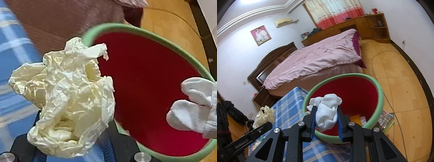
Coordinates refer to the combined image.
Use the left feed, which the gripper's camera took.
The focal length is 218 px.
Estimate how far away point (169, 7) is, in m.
1.863
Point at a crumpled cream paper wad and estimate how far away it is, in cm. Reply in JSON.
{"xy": [67, 96], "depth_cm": 9.4}
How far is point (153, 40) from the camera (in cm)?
37.2
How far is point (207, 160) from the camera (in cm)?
86.6
